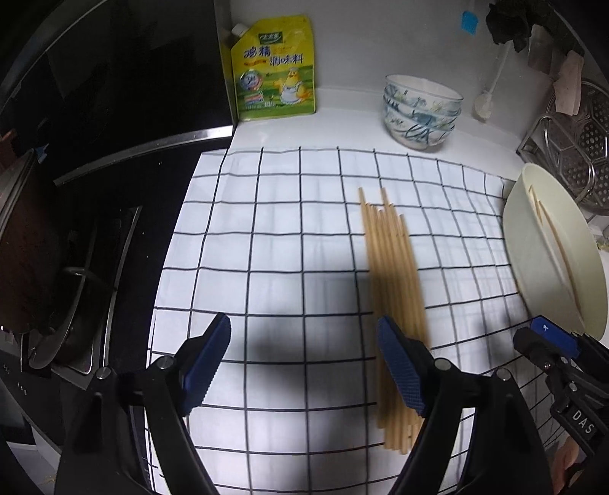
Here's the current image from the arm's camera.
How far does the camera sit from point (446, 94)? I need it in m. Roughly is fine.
0.24 m.
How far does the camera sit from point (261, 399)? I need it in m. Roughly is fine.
0.15 m.
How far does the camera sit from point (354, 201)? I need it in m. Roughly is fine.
0.24 m.
